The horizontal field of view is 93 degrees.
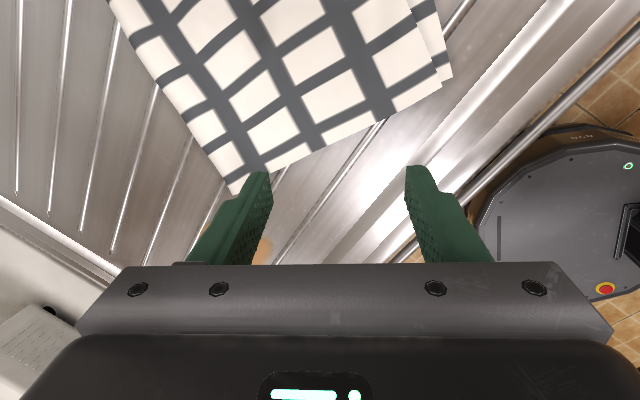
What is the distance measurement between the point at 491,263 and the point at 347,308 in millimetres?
37

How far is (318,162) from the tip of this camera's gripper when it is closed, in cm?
10.9

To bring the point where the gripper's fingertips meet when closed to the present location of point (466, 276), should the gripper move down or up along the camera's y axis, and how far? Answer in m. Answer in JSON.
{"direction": "down", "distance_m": 0.026}

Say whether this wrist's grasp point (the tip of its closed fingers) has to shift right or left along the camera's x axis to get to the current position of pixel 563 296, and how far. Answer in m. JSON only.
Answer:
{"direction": "right", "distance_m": 0.042}

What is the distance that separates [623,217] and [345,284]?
111.2 cm

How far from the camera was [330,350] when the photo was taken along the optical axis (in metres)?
0.057

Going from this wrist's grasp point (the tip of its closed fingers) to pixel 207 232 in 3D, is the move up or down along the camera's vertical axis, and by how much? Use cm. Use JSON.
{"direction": "down", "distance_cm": 2.0}

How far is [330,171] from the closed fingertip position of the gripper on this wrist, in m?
0.108

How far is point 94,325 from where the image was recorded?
0.067m

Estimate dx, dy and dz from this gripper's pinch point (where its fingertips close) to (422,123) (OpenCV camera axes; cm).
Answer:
(7.0, -5.1, 7.1)

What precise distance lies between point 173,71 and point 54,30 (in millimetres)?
132

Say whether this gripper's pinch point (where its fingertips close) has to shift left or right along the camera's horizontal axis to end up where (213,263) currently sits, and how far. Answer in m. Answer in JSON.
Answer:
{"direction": "left", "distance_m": 0.044}

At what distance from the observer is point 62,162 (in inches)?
13.38

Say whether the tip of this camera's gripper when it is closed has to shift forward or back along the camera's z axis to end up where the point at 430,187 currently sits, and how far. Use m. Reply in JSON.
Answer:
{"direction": "back", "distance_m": 0.031}

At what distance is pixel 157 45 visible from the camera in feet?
0.769

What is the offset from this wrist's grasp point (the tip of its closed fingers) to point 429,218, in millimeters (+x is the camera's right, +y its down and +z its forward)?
(32, 15, -50)

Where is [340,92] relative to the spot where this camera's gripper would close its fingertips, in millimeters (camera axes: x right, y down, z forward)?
(7, -74, 69)

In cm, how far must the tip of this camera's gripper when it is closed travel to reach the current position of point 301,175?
11.9

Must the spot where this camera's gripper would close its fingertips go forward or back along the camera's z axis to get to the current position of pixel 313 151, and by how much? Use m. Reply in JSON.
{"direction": "forward", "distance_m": 0.095}

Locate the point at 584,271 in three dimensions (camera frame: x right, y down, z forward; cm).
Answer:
(80.3, 21.7, 92.7)
